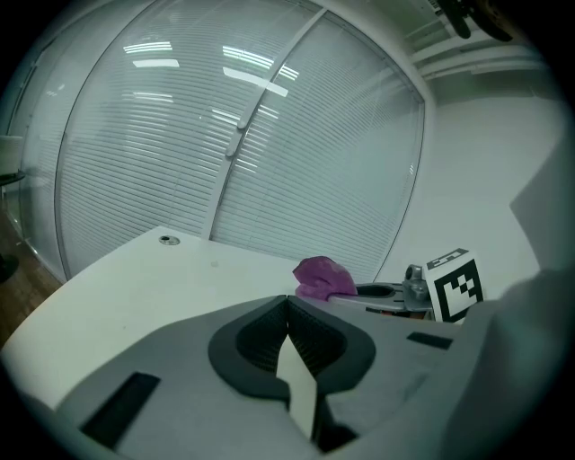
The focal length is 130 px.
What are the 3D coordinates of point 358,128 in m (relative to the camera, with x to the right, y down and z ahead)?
(0.351, -0.506, 0.547)

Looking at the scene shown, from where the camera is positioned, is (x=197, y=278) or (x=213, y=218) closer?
(x=197, y=278)

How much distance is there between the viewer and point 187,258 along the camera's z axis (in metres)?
0.325

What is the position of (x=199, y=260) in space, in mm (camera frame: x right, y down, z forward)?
(-254, 91, 342)

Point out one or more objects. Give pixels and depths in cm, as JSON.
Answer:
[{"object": "cloth", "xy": [322, 275], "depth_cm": 19.7}]

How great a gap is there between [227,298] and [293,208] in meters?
0.421

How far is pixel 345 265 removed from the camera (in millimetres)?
760

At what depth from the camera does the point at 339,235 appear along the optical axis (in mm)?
684

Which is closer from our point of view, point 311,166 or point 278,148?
point 278,148

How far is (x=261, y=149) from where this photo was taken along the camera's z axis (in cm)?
46.9

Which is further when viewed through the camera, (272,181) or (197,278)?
(272,181)

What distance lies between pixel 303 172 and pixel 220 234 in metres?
0.425

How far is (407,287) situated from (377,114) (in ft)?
2.973

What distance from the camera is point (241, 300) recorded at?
27.4 cm

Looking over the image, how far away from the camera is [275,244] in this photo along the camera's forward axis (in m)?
0.597

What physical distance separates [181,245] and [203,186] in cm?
22.1

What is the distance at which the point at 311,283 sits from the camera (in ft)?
0.677

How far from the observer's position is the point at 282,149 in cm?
49.0
